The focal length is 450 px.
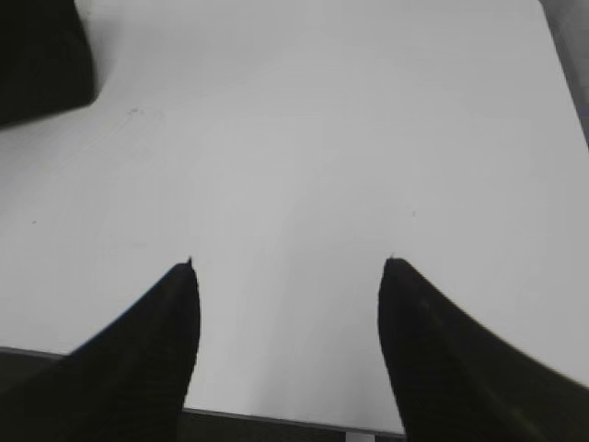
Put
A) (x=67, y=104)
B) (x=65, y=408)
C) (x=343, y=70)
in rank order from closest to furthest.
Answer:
(x=65, y=408)
(x=67, y=104)
(x=343, y=70)

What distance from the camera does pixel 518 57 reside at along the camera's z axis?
53.8 cm

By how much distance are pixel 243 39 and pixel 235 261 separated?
29.4 centimetres

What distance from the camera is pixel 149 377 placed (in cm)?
8.1

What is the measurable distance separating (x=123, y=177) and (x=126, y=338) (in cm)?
36.6

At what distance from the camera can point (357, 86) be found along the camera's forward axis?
1.645 ft

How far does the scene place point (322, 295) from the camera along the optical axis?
1.188 feet

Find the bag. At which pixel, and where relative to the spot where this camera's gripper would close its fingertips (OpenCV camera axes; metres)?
(41, 61), offset (-0.232, -0.157, 0.297)

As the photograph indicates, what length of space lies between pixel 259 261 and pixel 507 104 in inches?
12.74

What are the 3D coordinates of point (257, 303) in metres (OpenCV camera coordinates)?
(-0.031, 0.078, 0.356)

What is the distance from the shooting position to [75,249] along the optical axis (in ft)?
1.239

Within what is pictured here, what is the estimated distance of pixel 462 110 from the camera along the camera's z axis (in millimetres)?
486

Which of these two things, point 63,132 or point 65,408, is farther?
point 63,132

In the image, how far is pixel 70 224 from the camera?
1.282 ft

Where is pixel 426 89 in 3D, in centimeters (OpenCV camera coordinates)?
(14.4, -12.7, 50.2)

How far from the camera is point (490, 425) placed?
6.3 centimetres

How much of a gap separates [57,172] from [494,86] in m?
0.462

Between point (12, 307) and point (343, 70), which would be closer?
point (12, 307)
